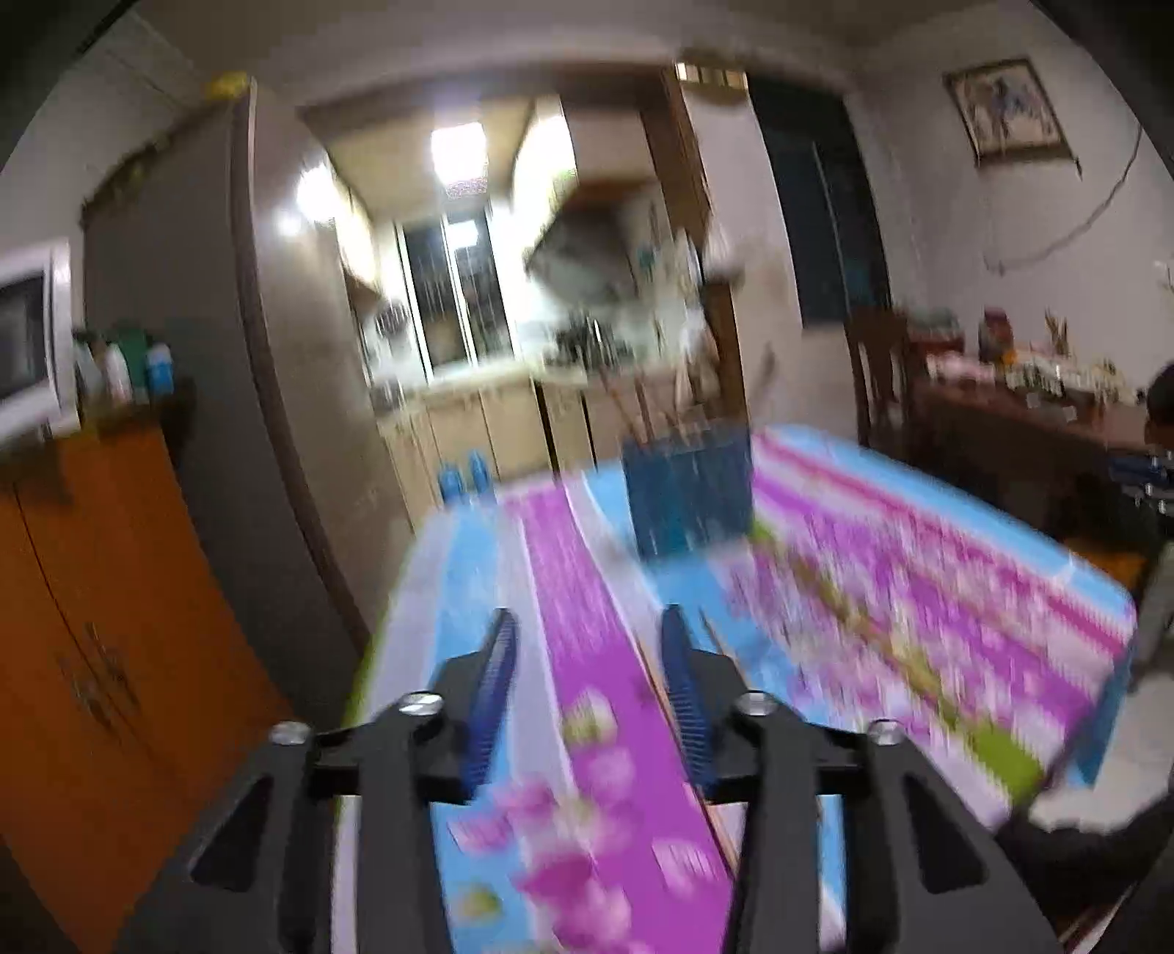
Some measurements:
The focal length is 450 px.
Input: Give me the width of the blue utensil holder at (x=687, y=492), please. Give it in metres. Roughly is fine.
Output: roughly 0.15 m
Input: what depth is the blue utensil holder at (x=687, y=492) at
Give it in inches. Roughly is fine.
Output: roughly 19 in
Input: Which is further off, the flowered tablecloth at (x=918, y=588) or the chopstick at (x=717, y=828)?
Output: the flowered tablecloth
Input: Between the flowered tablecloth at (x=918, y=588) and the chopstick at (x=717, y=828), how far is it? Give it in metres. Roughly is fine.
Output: roughly 0.31 m
